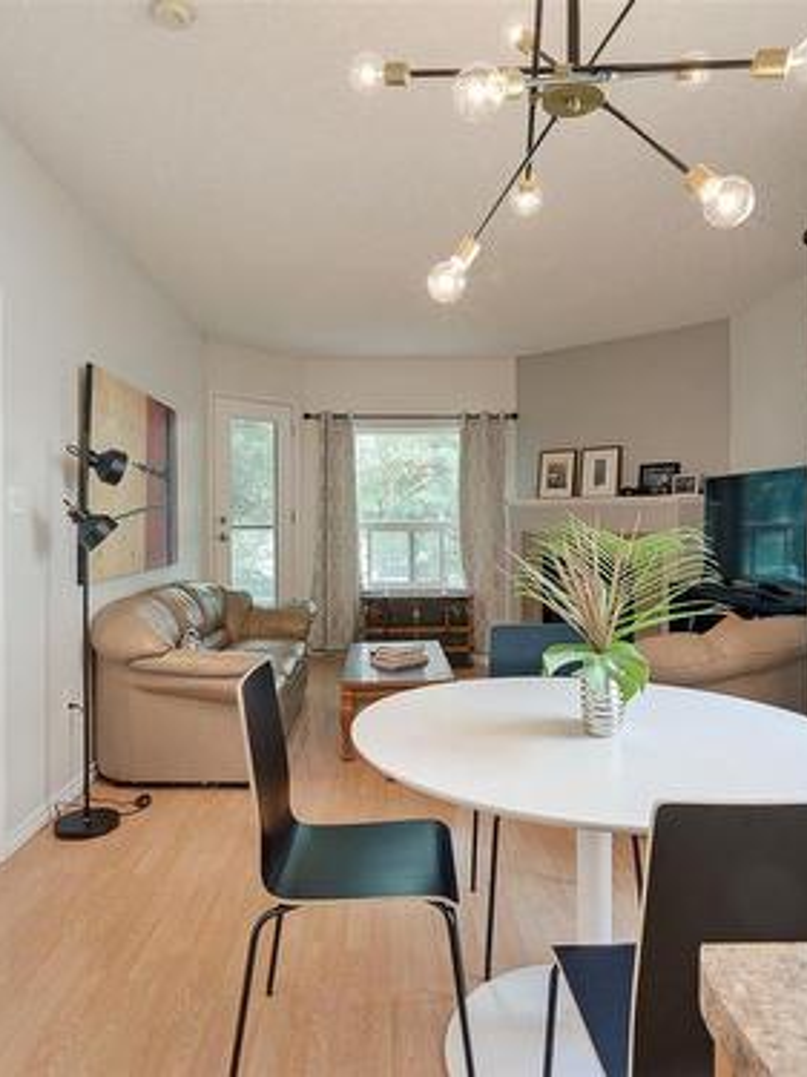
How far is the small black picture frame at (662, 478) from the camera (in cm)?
568.6
